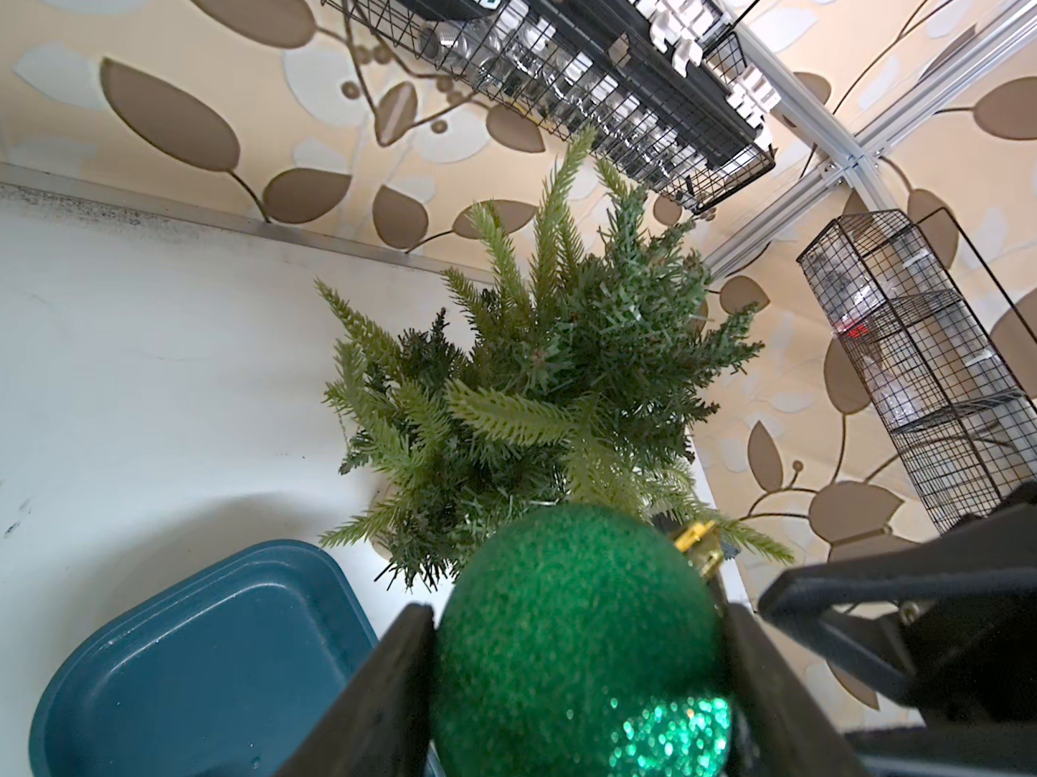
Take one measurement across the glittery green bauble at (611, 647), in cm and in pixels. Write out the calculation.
True span ≈ 4.7 cm
Edges: (437, 647), (720, 647)
Span in pixels = 720 − 437 = 283 px
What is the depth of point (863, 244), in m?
0.688
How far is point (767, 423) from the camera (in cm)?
81.8
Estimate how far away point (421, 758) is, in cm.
8.5
